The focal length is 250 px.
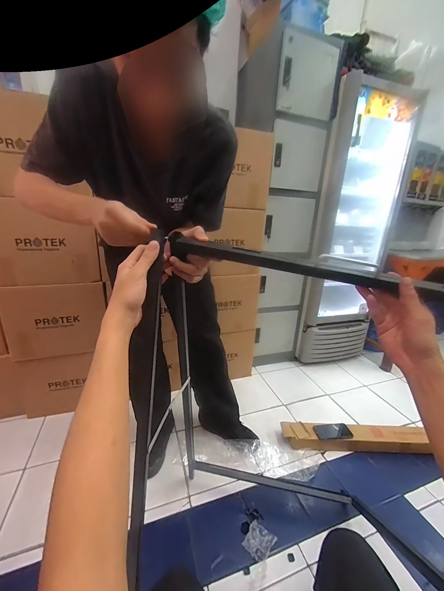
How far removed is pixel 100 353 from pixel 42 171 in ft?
1.739

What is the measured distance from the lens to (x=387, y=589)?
1.813 feet

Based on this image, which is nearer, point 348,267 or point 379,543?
point 348,267

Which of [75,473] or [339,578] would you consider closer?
[75,473]

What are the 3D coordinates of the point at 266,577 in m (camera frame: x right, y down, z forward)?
(0.131, 0.823, 0.723)

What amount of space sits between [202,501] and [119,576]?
0.863 meters

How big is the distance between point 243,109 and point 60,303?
1.529 m

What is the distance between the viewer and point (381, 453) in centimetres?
112.7

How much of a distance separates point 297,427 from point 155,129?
1.257 meters

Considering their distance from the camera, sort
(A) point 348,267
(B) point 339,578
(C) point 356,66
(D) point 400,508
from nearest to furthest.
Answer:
(A) point 348,267
(B) point 339,578
(D) point 400,508
(C) point 356,66

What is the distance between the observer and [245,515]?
861 millimetres

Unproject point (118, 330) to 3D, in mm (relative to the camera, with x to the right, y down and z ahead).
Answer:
(-142, 48, 339)

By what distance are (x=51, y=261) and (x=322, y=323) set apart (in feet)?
5.094

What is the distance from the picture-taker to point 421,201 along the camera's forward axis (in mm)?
1739

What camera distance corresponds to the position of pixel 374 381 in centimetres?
165.0

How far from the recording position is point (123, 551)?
0.761 ft

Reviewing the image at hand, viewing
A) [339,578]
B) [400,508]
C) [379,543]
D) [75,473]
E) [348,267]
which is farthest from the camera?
[400,508]

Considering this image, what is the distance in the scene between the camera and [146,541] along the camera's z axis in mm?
774

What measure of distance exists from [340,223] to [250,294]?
789mm

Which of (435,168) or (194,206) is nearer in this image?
(194,206)

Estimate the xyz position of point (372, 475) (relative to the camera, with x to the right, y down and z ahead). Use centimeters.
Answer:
(64.9, 77.7, 107.3)

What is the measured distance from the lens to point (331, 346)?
1687mm

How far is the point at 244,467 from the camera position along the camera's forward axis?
101.9 centimetres
